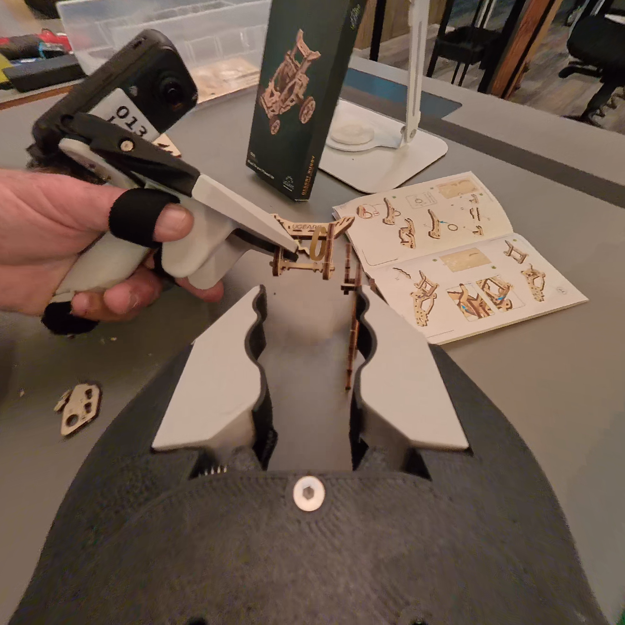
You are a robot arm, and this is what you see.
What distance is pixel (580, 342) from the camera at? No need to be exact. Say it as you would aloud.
twenty centimetres
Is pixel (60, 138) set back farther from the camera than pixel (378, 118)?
no
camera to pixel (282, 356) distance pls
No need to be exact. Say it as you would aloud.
twenty centimetres
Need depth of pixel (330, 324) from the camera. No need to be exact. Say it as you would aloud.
twenty-one centimetres
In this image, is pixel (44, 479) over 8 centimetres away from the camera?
yes
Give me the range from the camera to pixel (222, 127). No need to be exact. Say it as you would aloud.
thirty-nine centimetres
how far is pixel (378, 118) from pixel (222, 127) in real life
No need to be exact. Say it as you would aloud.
twenty-four centimetres
